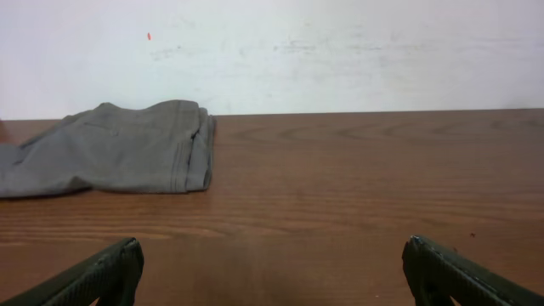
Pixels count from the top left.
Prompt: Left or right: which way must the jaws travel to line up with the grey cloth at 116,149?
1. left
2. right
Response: 1.

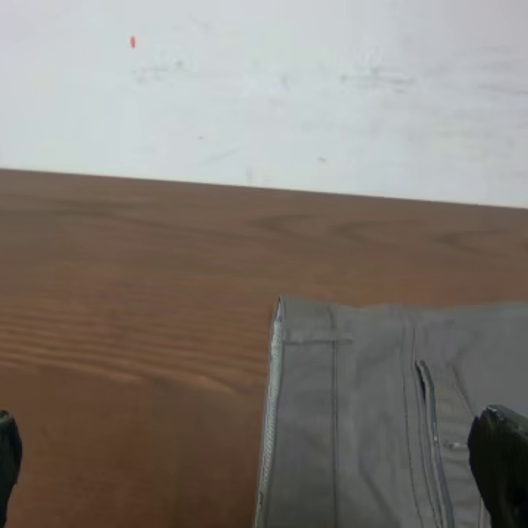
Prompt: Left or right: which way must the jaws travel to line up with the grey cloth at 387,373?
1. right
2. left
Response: 1.

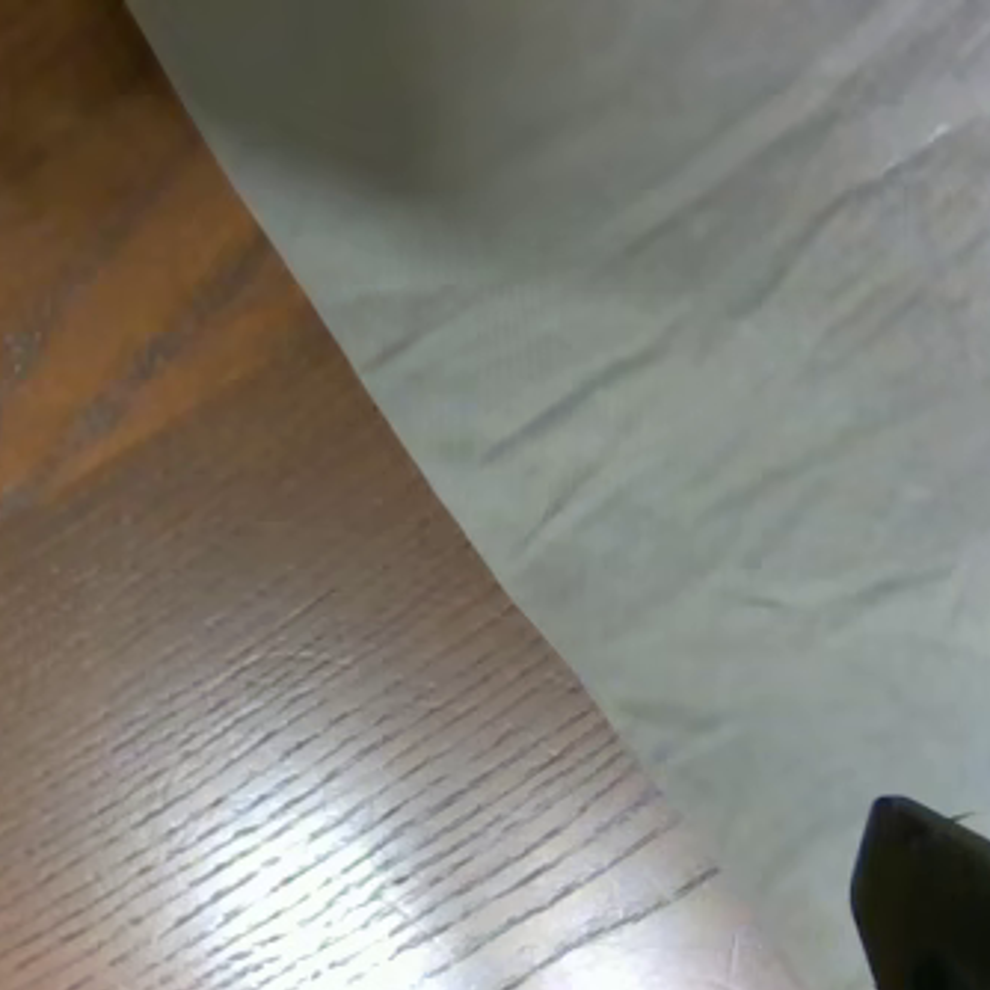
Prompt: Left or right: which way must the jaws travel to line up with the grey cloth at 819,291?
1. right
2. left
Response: 1.

